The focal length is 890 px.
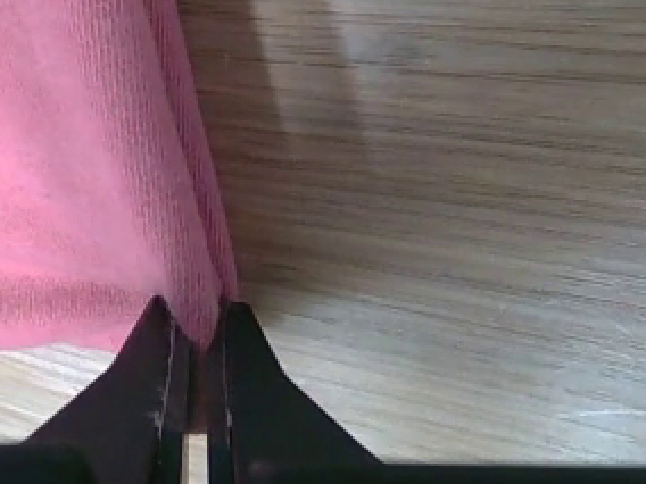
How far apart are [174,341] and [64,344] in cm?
6.0

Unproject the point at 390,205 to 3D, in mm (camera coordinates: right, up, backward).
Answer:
(9, 5, -130)

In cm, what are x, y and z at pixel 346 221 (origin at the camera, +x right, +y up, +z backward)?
(0.3, 0.3, -13.5)

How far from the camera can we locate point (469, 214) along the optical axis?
12.5cm

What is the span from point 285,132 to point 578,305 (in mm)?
47

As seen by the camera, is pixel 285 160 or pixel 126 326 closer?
pixel 285 160

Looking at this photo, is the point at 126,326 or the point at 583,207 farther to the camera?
the point at 126,326

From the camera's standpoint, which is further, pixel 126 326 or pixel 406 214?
pixel 126 326

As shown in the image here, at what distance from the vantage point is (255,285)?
0.15m

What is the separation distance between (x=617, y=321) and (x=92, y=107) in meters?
0.08

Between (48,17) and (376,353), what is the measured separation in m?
0.07

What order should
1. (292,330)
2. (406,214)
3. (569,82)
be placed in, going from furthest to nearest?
(292,330) > (406,214) > (569,82)

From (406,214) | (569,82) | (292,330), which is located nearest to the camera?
(569,82)

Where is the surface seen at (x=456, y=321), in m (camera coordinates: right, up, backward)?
(0.020, -0.012, -0.137)

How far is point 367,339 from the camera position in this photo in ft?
0.48

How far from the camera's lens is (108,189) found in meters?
0.14

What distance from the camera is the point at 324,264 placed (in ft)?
0.46

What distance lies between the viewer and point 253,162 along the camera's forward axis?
0.14 metres

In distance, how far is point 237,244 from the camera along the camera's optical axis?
0.15m

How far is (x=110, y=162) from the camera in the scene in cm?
13.1

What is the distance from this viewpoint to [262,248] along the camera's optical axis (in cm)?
14.5
